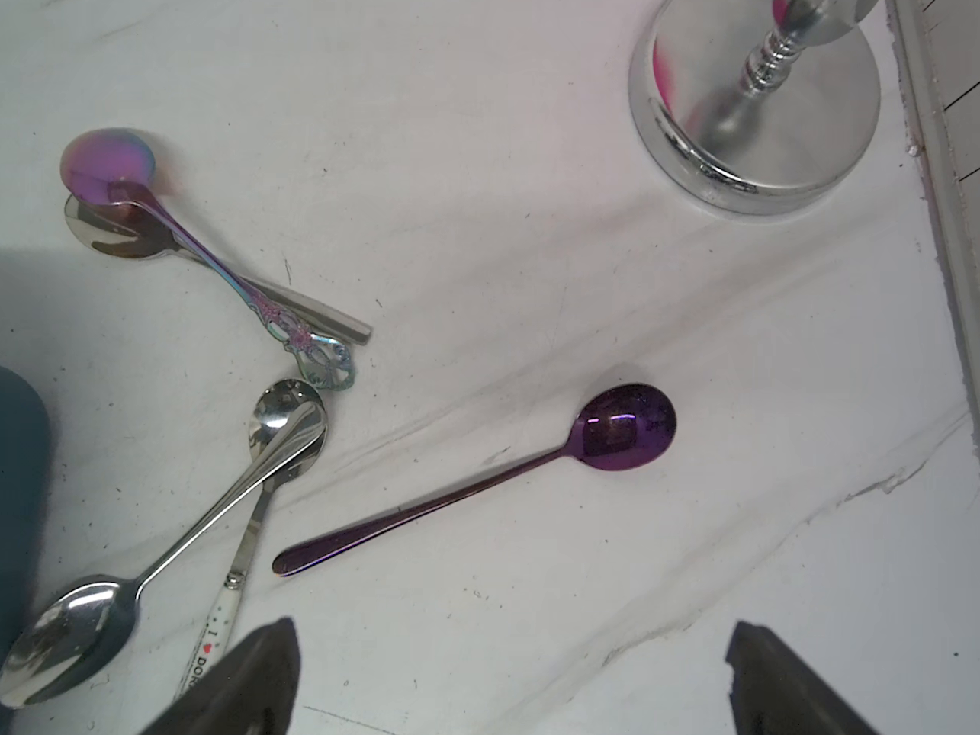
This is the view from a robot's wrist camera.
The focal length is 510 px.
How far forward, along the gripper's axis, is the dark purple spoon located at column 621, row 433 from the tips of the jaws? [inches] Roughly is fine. About 6 in along the axis.
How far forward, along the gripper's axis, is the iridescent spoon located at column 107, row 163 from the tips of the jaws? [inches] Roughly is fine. About 9 in along the axis.
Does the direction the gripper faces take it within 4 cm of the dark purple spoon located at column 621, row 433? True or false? False
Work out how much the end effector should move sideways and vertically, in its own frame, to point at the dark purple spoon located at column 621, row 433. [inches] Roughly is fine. Go 2 in to the right and 2 in down.
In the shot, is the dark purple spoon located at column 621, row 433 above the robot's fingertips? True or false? True.
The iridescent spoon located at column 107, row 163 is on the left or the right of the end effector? Left.
